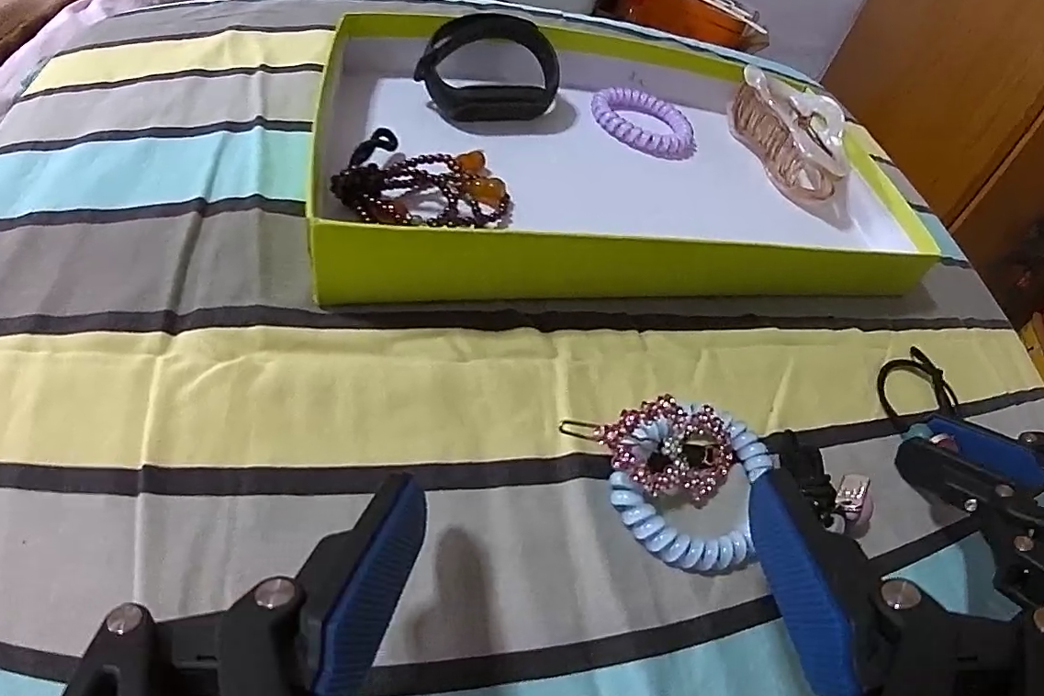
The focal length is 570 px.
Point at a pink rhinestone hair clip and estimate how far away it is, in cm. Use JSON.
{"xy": [672, 446], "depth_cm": 15.1}
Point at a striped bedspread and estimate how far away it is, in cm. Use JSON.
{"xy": [116, 401], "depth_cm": 11.8}
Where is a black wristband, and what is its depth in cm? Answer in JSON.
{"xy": [473, 103], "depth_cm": 22.2}
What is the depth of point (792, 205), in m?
0.275
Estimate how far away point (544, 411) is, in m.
0.163
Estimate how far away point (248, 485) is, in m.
0.121
